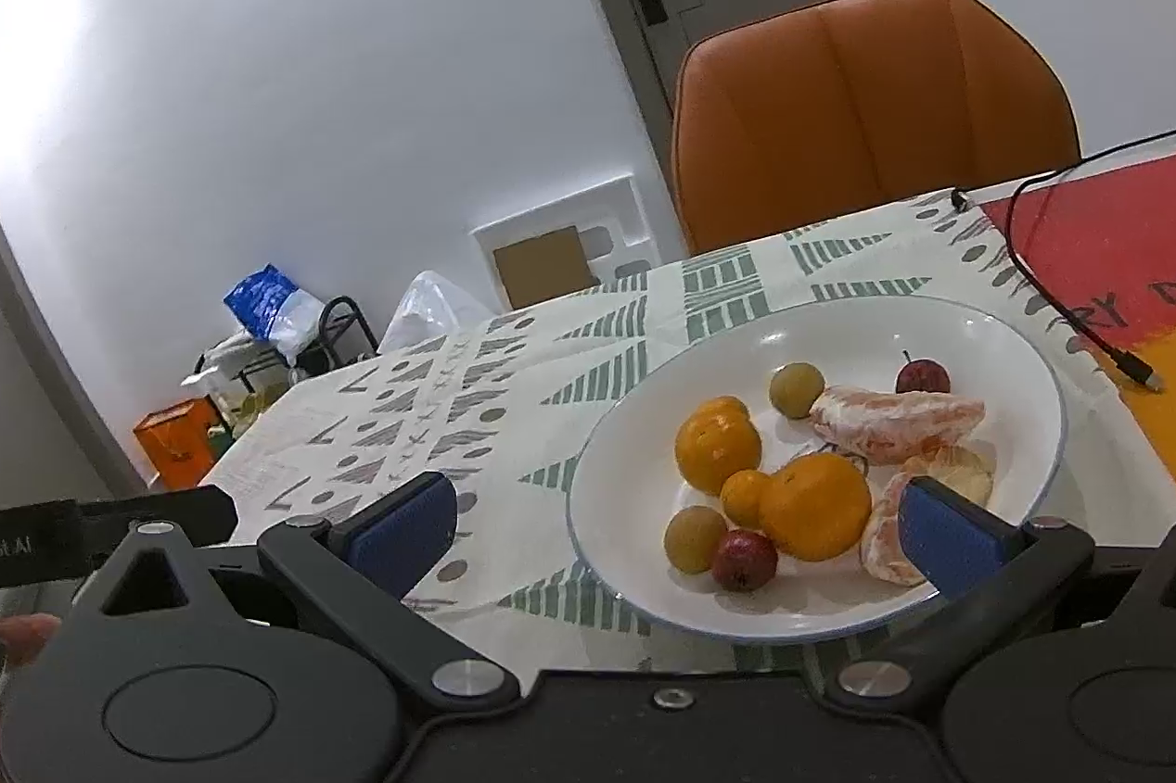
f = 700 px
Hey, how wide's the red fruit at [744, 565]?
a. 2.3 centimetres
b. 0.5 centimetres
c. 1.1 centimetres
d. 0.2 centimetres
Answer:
a. 2.3 centimetres
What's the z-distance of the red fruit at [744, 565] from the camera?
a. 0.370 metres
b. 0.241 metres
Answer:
b. 0.241 metres
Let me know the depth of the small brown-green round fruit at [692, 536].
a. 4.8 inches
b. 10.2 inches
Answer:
b. 10.2 inches
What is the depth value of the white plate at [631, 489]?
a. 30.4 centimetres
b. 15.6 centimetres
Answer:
a. 30.4 centimetres
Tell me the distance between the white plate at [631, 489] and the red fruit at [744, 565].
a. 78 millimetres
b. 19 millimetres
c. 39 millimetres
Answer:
a. 78 millimetres
